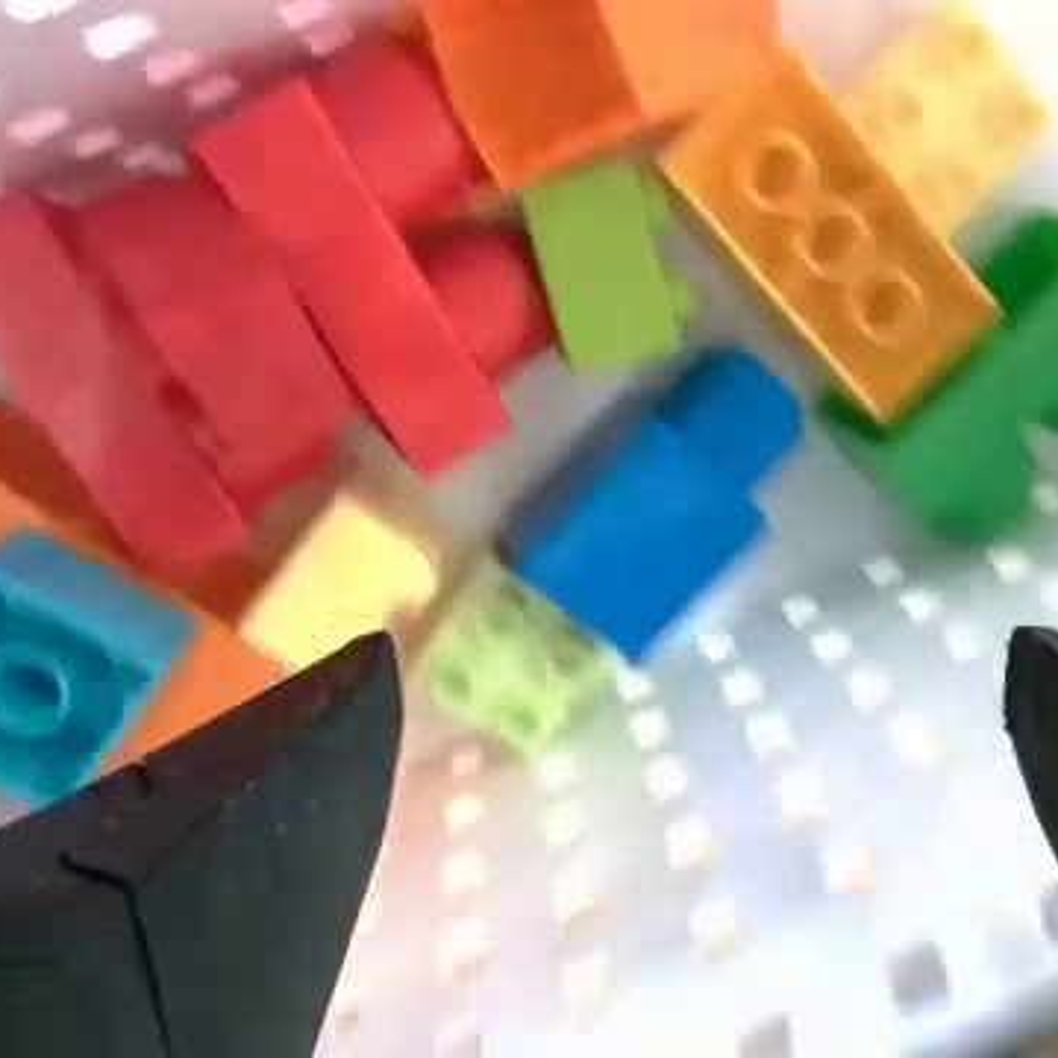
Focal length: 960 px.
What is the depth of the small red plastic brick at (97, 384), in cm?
15.5
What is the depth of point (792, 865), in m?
0.139
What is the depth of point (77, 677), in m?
0.146
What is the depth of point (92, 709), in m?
0.147
